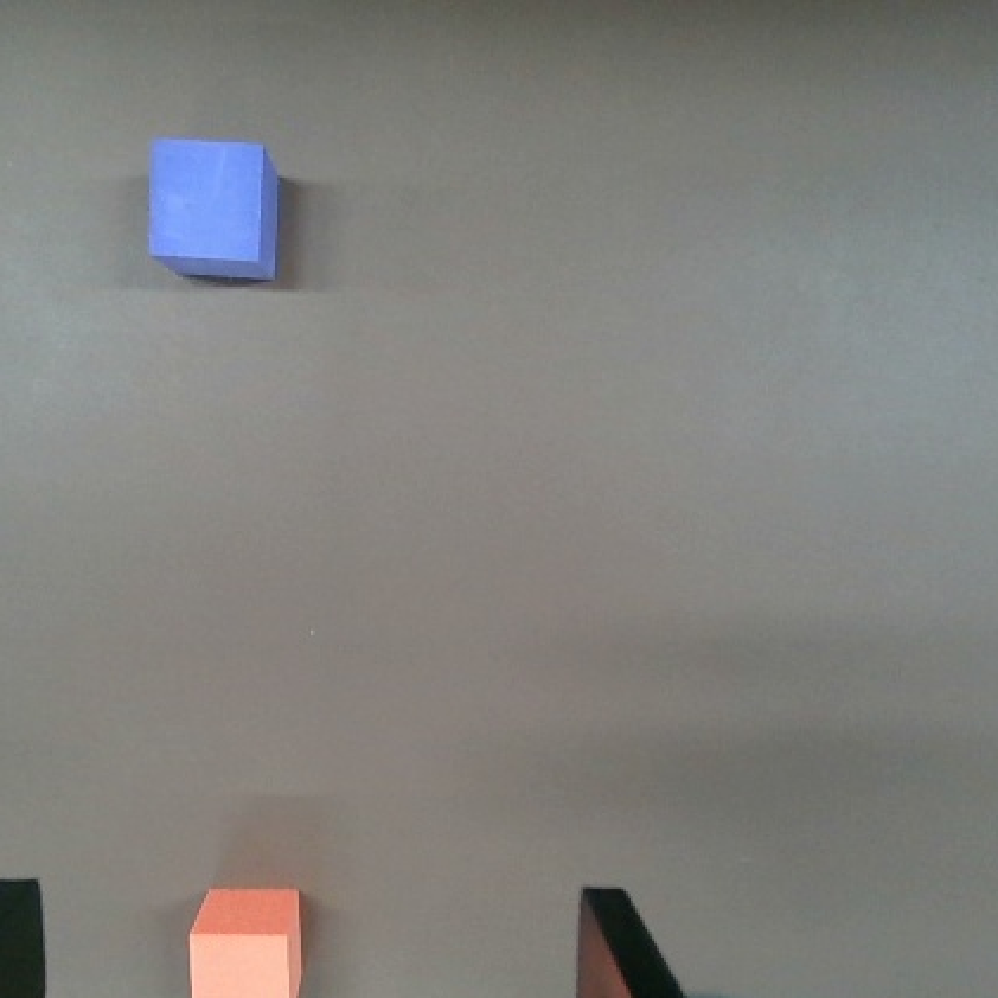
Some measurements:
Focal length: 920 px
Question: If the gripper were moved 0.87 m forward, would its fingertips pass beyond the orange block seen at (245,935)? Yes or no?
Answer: Yes.

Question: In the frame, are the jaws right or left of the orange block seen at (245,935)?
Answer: right

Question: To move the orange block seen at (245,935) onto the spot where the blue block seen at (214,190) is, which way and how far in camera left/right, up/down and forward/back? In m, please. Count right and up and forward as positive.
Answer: [-0.005, +0.422, -0.074]

